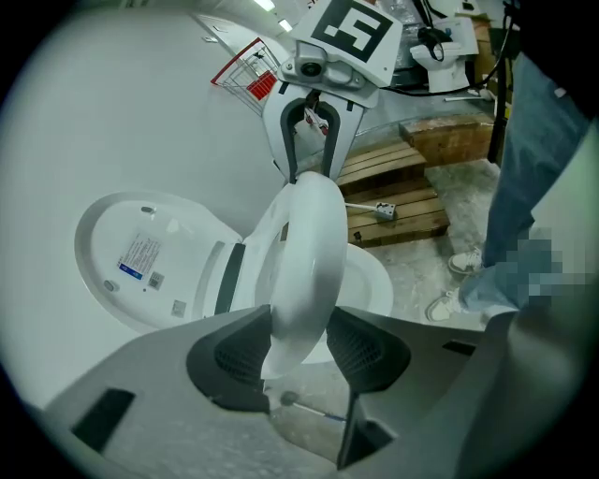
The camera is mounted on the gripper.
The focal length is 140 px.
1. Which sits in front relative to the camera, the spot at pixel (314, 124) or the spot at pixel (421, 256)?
the spot at pixel (421, 256)
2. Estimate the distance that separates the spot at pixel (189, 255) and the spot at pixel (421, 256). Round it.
99 cm
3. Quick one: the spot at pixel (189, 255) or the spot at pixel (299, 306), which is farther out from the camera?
the spot at pixel (189, 255)
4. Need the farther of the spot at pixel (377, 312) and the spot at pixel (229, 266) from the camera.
the spot at pixel (229, 266)
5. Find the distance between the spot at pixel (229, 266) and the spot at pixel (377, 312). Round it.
46 cm
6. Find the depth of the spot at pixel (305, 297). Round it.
8 cm
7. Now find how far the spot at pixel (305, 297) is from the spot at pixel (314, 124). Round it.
191 cm
